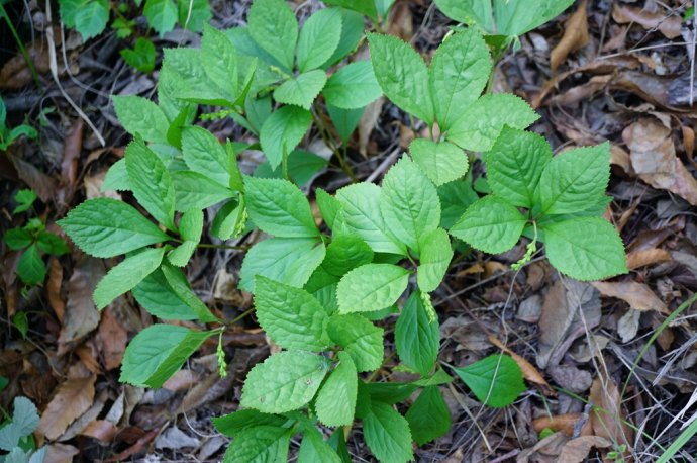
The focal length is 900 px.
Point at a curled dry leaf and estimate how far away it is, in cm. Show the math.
Position in the image: (632, 295)
Endpoints: (593, 282), (667, 307)
Apparent span = √((667 − 593)² + (307 − 282)²) = 78 px
Physical span ≈ 6.1 cm
Depth = focal length × physical span / apparent span = 900 × 6.1 / 78 = 70.4 cm
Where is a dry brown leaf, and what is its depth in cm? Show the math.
Position in the image: (81, 301)
Endpoints: (61, 354), (91, 258)
Apparent span = √((91 − 61)² + (354 − 258)²) = 101 px
Physical span ≈ 9.6 cm
Depth = focal length × physical span / apparent span = 900 × 9.6 / 101 = 85.5 cm
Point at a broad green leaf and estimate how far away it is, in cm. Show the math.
Position in the image: (109, 227)
Endpoints: (58, 221), (169, 238)
Apparent span = √((169 − 58)² + (238 − 221)²) = 112 px
Physical span ≈ 8.4 cm
Depth = focal length × physical span / apparent span = 900 × 8.4 / 112 = 67.5 cm
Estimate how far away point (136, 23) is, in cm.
92.6
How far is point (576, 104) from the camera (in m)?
0.796
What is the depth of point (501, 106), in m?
0.632
